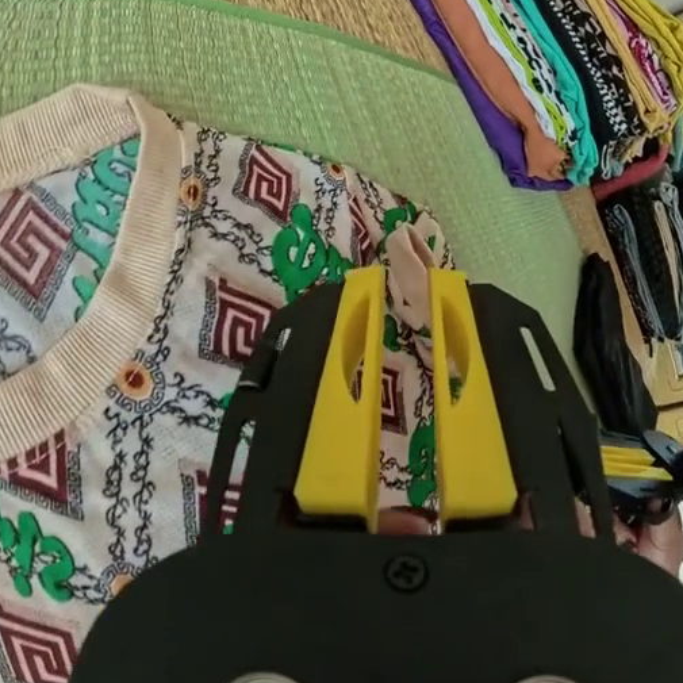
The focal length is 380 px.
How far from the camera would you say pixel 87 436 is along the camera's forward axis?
0.509ft

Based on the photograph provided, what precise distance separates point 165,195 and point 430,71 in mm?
479

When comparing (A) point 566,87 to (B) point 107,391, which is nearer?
(B) point 107,391

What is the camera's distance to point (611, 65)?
0.37 meters

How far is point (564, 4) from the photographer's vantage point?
14.65 inches

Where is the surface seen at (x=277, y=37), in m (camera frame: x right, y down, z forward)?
(-0.070, -0.272, 0.277)

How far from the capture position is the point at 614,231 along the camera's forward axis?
105.1 centimetres

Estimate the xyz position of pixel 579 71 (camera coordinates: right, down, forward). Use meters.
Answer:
(0.354, -0.409, 0.407)

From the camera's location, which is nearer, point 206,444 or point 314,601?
point 314,601

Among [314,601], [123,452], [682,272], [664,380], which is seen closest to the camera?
[314,601]

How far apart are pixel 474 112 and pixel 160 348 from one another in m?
0.59

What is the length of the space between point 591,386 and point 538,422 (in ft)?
1.99

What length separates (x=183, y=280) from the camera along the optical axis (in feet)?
0.65

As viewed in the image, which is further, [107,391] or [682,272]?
[682,272]

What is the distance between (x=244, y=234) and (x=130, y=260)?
73mm

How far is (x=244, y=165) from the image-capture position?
9.23 inches

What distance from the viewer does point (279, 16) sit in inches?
11.13

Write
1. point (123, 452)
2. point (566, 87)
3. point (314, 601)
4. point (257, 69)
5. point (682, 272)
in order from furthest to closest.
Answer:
point (682, 272) → point (566, 87) → point (257, 69) → point (123, 452) → point (314, 601)

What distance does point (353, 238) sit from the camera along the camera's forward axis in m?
0.29

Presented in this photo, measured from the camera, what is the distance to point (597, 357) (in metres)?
0.55

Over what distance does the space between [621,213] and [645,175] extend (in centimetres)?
16.8

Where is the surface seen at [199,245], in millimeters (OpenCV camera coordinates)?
(-82, -52, 208)

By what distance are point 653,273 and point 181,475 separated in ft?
4.62
